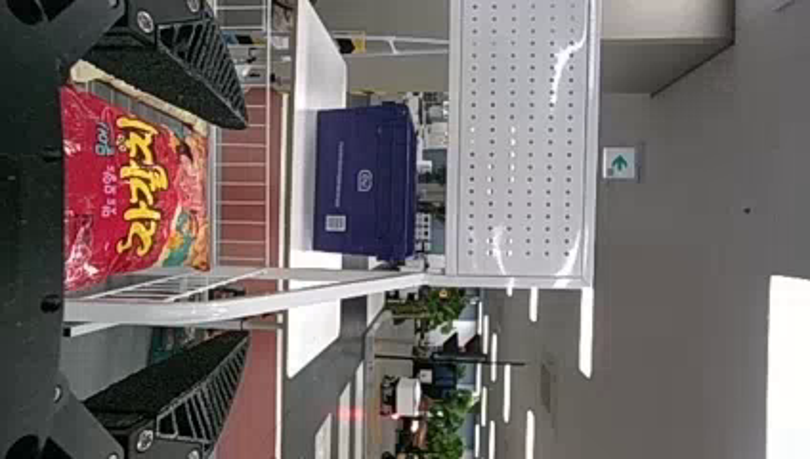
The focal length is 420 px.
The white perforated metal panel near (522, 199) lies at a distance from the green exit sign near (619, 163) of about 288.1 centimeters.
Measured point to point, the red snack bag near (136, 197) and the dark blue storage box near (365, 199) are 104.7 centimeters apart.
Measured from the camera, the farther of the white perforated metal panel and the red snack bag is the white perforated metal panel.
